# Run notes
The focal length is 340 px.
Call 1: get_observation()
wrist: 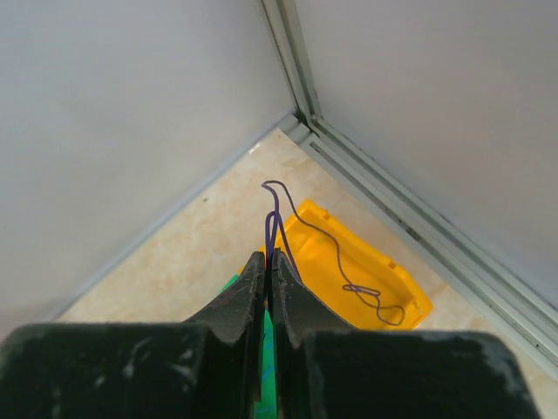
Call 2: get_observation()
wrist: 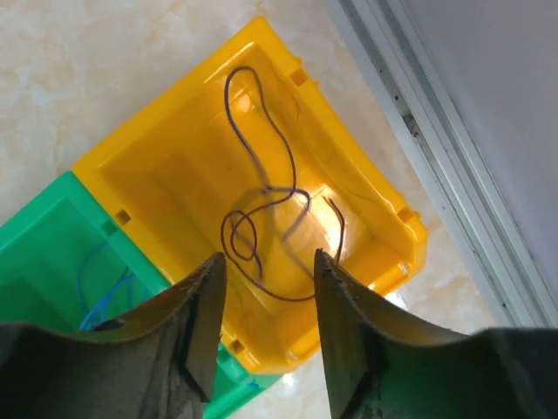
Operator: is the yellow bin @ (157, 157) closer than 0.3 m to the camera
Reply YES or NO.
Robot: YES
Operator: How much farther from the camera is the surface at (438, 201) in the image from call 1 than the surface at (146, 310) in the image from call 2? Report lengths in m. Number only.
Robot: 0.351
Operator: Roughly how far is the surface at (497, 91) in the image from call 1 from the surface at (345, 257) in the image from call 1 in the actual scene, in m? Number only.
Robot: 0.257
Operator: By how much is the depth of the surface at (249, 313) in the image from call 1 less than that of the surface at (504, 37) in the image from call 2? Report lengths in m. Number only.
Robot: 0.123
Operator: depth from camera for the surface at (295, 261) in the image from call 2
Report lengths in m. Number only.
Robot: 0.256
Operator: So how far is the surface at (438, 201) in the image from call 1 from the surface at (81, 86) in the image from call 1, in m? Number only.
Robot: 0.430
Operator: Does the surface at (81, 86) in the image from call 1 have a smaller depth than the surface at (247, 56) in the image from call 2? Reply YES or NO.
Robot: NO
